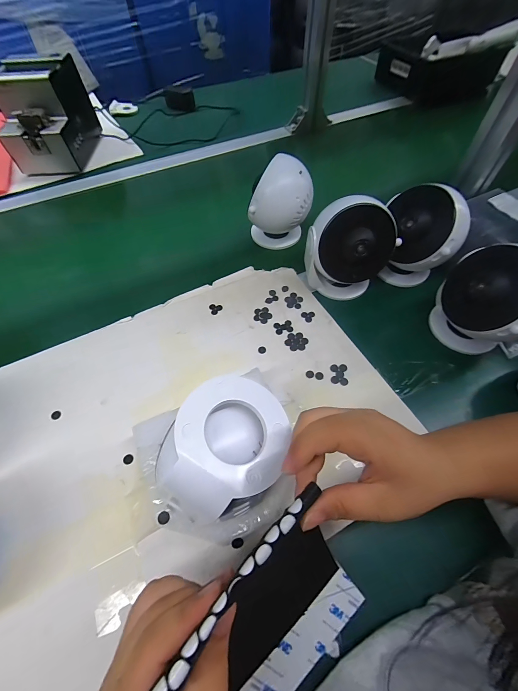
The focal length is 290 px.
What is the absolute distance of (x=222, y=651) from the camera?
0.16 metres

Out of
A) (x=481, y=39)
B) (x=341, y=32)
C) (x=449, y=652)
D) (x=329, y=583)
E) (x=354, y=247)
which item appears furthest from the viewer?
(x=341, y=32)

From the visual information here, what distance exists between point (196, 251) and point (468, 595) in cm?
128.7

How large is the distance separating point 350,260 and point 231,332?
181mm

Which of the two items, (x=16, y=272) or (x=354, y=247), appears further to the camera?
(x=16, y=272)

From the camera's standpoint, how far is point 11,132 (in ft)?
1.88

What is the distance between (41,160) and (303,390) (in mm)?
701

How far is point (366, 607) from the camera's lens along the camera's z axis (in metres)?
0.25

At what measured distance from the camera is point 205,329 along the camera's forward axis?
407mm

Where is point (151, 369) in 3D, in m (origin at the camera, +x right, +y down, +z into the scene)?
(-0.137, 0.030, 0.375)

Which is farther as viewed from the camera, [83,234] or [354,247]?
[83,234]

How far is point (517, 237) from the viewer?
1.318 ft

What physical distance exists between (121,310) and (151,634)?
4.453 ft

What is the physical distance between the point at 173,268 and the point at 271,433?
120.2cm

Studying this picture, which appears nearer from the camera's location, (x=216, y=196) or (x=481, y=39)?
(x=481, y=39)

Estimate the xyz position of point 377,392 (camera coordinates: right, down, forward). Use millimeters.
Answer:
(145, 57, 359)

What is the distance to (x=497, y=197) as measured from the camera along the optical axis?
456mm

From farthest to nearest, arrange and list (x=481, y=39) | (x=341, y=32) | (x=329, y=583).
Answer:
(x=341, y=32)
(x=481, y=39)
(x=329, y=583)

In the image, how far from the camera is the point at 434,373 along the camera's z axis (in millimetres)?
367

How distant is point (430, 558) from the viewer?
26.9 cm

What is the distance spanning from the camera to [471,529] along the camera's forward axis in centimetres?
27.1

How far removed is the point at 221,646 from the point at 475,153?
603 millimetres

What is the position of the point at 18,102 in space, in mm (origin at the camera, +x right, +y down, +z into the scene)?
(-453, -458, 554)
